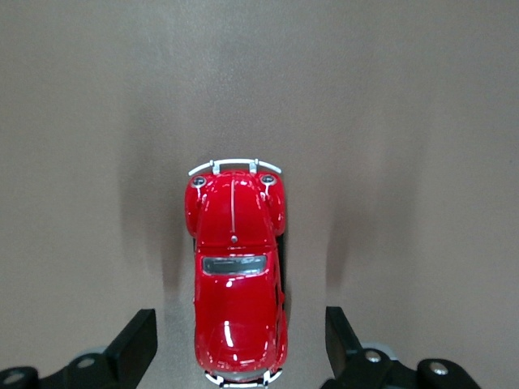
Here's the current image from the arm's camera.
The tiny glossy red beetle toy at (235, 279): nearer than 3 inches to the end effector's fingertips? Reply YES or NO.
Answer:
YES
